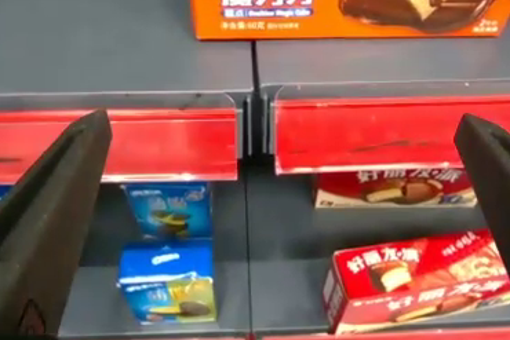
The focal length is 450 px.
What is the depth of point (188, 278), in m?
0.46
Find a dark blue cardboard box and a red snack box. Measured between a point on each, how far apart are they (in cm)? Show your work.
Dark blue cardboard box: pixel (166, 269), depth ≈ 46.3 cm
Red snack box: pixel (399, 282), depth ≈ 46.8 cm
Difference across the image ≈ 24.2 cm
Depth difference = 46.8 - 46.3 = 0.5 cm
Distance = sqrt(difference across the image^2 + depth difference^2) = sqrt(24.2^2 + 0.5^2) = 24.2 cm
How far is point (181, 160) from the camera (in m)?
0.25
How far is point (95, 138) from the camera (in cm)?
11.0
